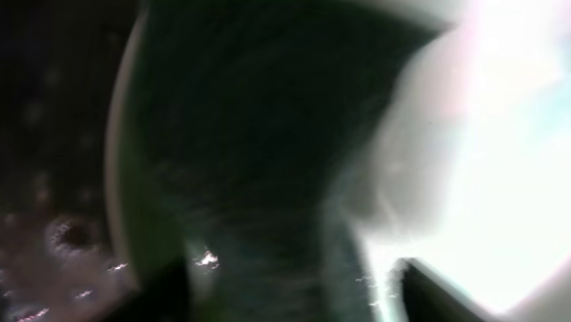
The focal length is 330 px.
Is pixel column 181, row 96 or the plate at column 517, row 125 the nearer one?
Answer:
Of the plate at column 517, row 125 and pixel column 181, row 96, the one nearer the lens is pixel column 181, row 96.
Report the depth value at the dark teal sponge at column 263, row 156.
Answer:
Looking through the camera, the dark teal sponge at column 263, row 156 is about 9.8 centimeters away.
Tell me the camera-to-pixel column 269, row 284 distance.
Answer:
The distance between the lens and pixel column 269, row 284 is 11.1 centimeters.
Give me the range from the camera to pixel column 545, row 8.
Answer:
The estimated depth of pixel column 545, row 8 from the camera is 10.3 centimeters.
